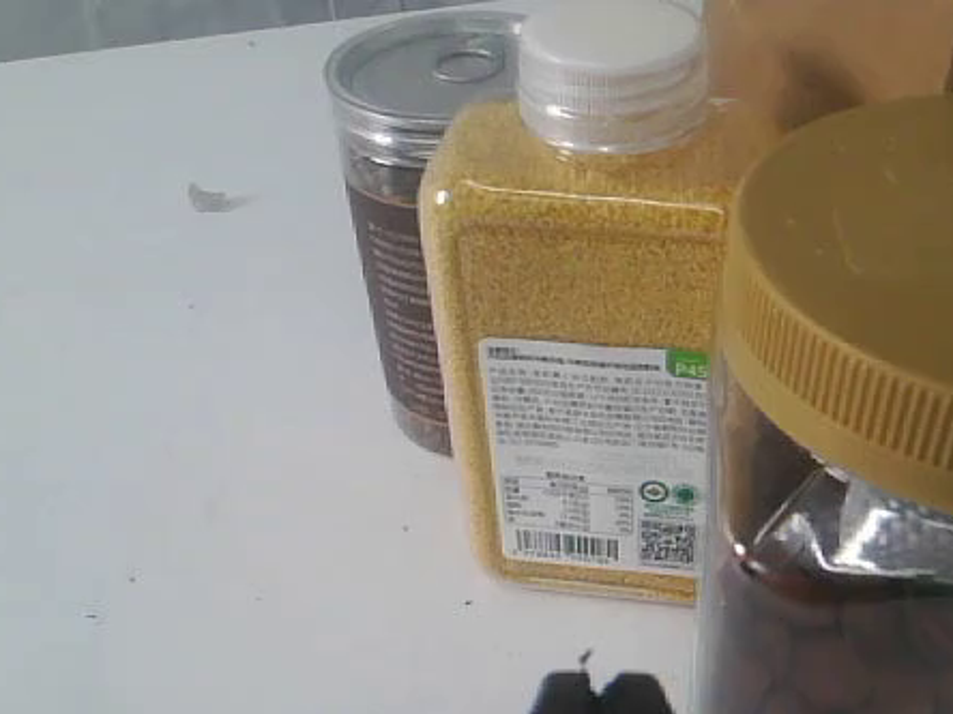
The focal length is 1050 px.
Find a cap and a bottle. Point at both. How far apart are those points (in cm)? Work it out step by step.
Cap: pixel (612, 69), depth ~ 20.6 cm
Bottle: pixel (574, 204), depth ~ 21.9 cm
Gap across the image ~ 2.4 cm
Depth gap = 21.9 - 20.6 = 1.3 cm
Total distance = sqrt(gap across the image**2 + depth gap**2) = sqrt(2.4**2 + 1.3**2) = 2.7 cm
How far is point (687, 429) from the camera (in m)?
0.25
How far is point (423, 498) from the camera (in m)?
0.34
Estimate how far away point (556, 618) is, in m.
0.30
